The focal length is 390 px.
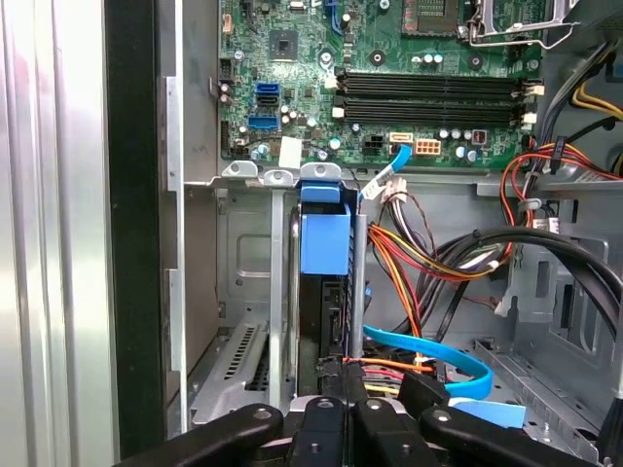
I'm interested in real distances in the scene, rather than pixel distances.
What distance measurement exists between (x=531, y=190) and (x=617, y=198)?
0.07 m

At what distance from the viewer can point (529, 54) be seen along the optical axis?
28.8cm

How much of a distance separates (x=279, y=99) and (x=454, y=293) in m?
0.21

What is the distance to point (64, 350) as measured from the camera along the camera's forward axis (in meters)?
0.34

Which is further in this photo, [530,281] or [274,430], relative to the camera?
[530,281]

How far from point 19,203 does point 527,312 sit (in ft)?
1.34

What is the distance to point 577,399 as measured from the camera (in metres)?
0.24

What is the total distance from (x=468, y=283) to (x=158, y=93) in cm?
27.8

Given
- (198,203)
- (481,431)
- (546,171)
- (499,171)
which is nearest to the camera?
(481,431)

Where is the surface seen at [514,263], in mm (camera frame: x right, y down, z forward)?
(141, 17, 265)

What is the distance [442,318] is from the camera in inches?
12.72

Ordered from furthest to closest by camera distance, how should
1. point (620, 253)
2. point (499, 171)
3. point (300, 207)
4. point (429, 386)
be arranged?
point (499, 171) → point (620, 253) → point (300, 207) → point (429, 386)

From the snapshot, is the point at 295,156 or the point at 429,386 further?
the point at 295,156

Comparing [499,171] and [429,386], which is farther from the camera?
[499,171]

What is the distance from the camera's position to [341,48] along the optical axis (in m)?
0.29

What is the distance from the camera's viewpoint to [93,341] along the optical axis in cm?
33.5

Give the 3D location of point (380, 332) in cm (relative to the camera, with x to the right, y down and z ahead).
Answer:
(4.0, 5.5, 22.5)

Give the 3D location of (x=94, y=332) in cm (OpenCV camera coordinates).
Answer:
(-18.9, 8.2, 33.4)

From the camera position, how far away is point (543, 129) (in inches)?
11.39

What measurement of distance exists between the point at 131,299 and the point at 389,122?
0.725ft

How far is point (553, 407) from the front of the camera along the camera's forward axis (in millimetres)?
235

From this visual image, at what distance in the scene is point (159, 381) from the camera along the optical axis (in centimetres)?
15.6

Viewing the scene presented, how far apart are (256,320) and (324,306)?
160 mm
